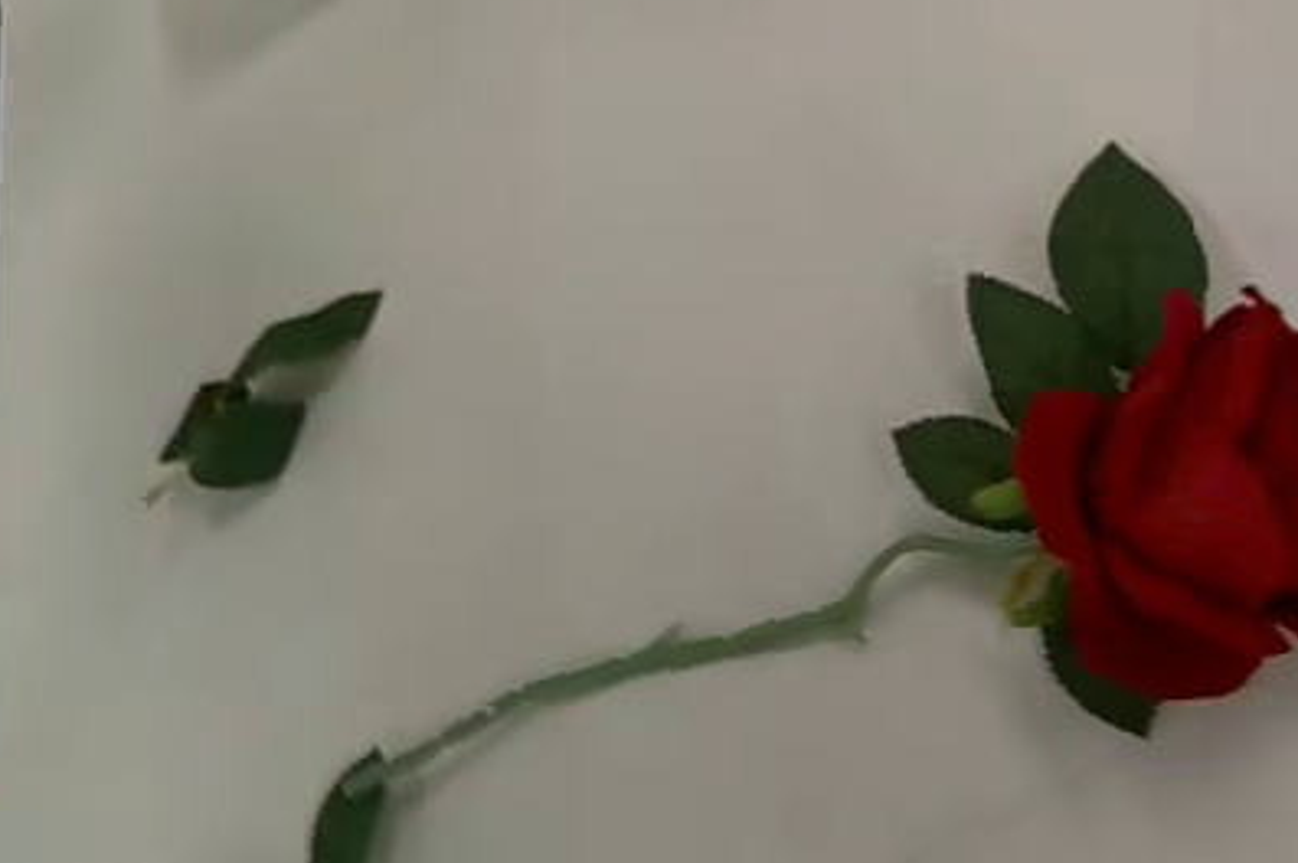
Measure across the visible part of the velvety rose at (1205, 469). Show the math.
Real span ≈ 7.1 cm
Edge pixels: (1161, 345), (1271, 653)
Apparent span = √((1271 − 1161)² + (653 − 345)²) = 327 px
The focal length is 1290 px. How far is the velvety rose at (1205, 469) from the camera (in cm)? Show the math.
Depth = focal length × real span / apparent span = 1290 × 7.1 / 327 = 28.0 cm
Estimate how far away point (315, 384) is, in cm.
51.4
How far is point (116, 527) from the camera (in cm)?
53.0
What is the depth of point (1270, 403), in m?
0.273
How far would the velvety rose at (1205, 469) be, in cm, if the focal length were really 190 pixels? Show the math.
Depth = focal length × real span / apparent span = 190 × 7.1 / 327 = 4.1 cm
